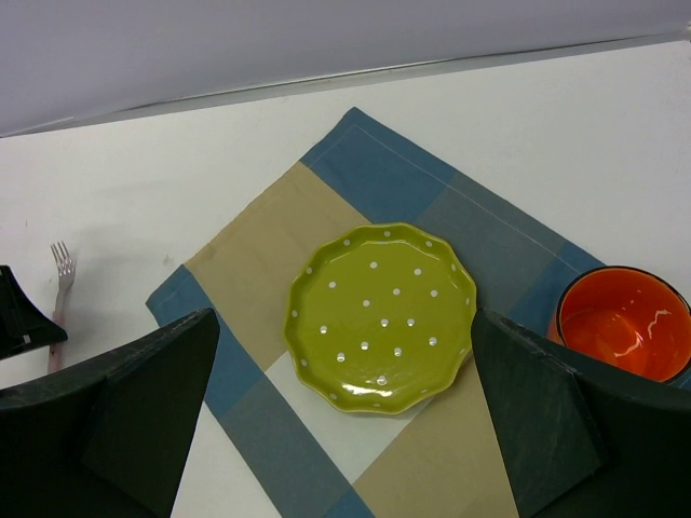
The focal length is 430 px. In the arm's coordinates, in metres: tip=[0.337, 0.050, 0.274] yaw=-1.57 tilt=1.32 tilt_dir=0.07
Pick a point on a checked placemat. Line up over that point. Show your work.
Checked placemat: at (400, 183)
Going straight down, the gripper lands at: (425, 406)
Gap right in the image: about -0.010 m
Gap up in the image: about 0.244 m
Image right, in the arm's axes = (cos(yaw), sin(yaw)) = (cos(-1.57), sin(-1.57)) = (0.001, -1.000)
Image up, in the arm's axes = (-sin(yaw), cos(yaw)) = (1.000, 0.001)
Move = gap right * image right + gap up * image up = -0.010 * (0.001, -1.000) + 0.244 * (1.000, 0.001) = (0.244, 0.010) m
New position = tip + move = (0.337, 0.050) + (0.244, 0.010) = (0.581, 0.060) m
Distance to move = sqrt(0.244^2 + 0.010^2) = 0.244 m
Already lined up (within 0.02 m)? 0.244 >= 0.02, so no
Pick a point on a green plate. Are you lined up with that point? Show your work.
Green plate: at (380, 318)
Going straight down, the gripper lands at: (425, 406)
Gap right in the image: about -0.038 m
Gap up in the image: about 0.084 m
Image right, in the arm's axes = (cos(yaw), sin(yaw)) = (cos(-1.57), sin(-1.57)) = (0.001, -1.000)
Image up, in the arm's axes = (-sin(yaw), cos(yaw)) = (1.000, 0.001)
Move = gap right * image right + gap up * image up = -0.038 * (0.001, -1.000) + 0.084 * (1.000, 0.001) = (0.084, 0.038) m
New position = tip + move = (0.337, 0.050) + (0.084, 0.038) = (0.421, 0.088) m
Distance to move = sqrt(0.084^2 + 0.038^2) = 0.092 m
Lined up (within 0.02 m)? 0.092 >= 0.02, so no
